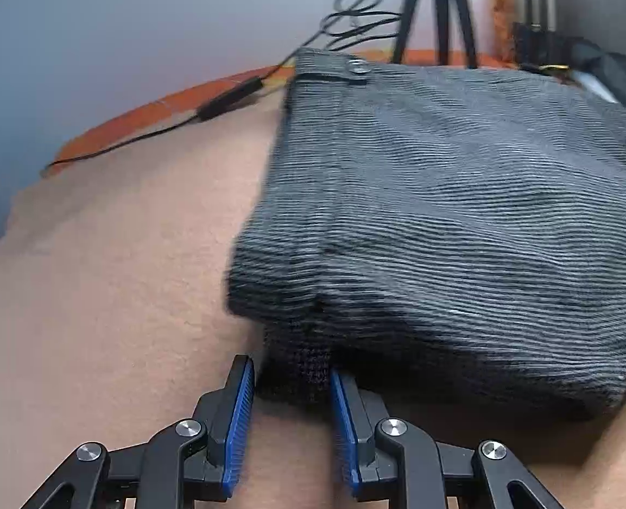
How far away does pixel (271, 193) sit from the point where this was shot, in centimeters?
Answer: 12.6
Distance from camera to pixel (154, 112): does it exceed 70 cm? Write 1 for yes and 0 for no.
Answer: 0
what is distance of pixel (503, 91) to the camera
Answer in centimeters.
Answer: 20.2
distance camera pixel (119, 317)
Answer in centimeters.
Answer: 14.7
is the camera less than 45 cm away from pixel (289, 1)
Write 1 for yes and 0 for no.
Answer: 1
